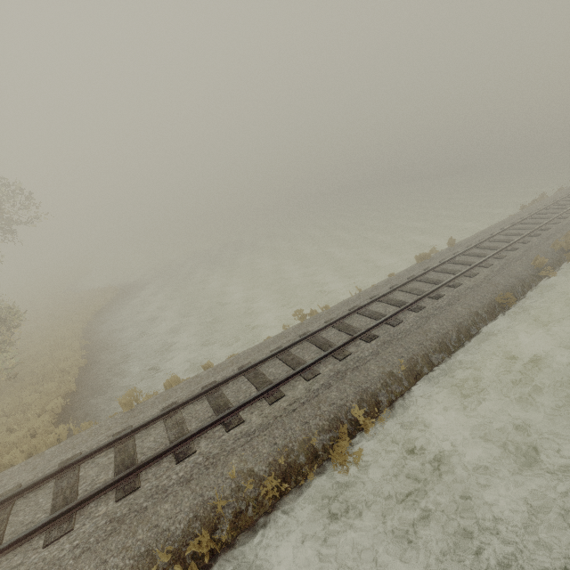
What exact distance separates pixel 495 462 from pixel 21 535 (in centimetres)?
1076

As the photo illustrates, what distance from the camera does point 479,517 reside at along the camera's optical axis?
586cm

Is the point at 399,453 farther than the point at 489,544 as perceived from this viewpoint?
Yes

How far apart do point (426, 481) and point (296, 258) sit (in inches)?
885

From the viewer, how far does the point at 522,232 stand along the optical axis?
17922 millimetres

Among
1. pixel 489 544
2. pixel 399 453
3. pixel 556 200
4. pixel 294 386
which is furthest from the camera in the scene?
pixel 556 200

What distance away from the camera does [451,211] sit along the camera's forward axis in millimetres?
33344

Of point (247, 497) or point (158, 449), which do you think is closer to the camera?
point (247, 497)

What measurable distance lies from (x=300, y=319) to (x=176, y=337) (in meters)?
7.60

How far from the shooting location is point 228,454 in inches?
290

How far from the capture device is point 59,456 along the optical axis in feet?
28.1

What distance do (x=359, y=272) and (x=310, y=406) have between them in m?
14.4

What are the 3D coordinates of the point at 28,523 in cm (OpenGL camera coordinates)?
(-593, -552, -661)

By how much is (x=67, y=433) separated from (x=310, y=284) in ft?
50.0

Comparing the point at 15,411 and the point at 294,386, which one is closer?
the point at 294,386

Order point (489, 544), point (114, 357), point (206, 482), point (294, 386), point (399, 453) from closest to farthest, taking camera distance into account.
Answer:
point (489, 544)
point (206, 482)
point (399, 453)
point (294, 386)
point (114, 357)

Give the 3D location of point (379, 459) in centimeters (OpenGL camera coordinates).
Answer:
(247, -453, -741)

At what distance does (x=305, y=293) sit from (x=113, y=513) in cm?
1462

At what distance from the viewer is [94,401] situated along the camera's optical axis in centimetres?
1191

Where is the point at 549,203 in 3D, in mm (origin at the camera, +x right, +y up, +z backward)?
(21137, 6523, -22812)

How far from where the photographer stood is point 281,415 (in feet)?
26.8
